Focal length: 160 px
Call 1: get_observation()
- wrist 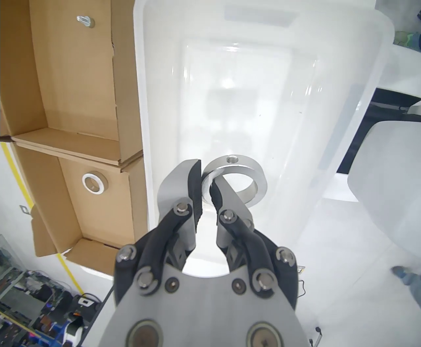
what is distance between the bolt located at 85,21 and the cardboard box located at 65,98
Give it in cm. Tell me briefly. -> About 12.7 cm.
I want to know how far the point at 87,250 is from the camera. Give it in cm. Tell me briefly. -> Roughly 40.9 cm from the viewpoint.
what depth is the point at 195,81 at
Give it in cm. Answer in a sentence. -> The depth is 21.7 cm.
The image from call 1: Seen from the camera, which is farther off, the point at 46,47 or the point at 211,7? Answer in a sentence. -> I think the point at 46,47.
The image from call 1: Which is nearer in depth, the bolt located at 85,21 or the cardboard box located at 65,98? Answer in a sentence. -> The bolt is closest.
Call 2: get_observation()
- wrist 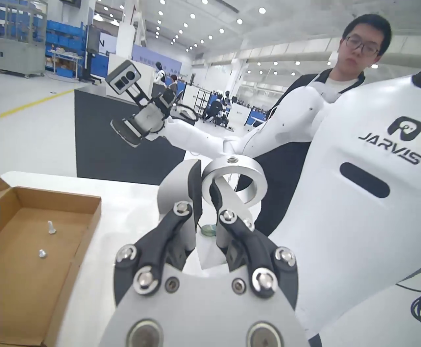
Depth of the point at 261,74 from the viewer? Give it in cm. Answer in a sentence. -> I'd estimate 643.7 cm.
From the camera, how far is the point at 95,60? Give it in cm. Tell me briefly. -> 503.1 cm or so.
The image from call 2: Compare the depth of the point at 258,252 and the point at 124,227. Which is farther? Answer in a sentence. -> The point at 124,227 is more distant.
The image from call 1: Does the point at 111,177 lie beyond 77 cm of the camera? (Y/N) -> N
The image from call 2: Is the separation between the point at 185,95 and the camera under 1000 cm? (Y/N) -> Y
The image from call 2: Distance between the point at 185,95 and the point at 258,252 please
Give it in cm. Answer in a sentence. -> My estimate is 721.1 cm.
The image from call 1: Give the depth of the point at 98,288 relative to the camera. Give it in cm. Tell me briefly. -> Approximately 232.4 cm.
